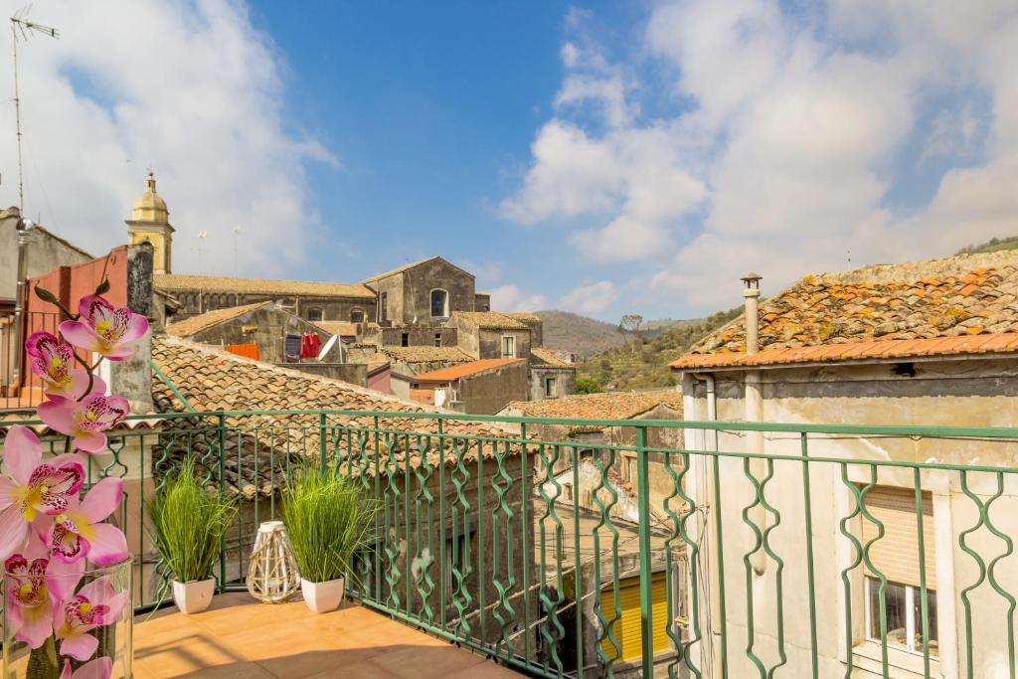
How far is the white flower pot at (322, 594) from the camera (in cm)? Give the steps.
Edges: (301, 592), (344, 592)
Real size ~ 24.5 cm
Size in the image = 344 - 301 = 43 px
Focal length ~ 700 px
Depth = focal length * real size / size in the image = 700 * 24.5 / 43 = 398.8 cm
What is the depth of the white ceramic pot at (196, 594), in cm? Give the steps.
Edges: (172, 591), (214, 591)
Real size ~ 24.9 cm
Size in the image = 214 - 172 = 42 px
Depth = focal length * real size / size in the image = 700 * 24.9 / 42 = 415.0 cm
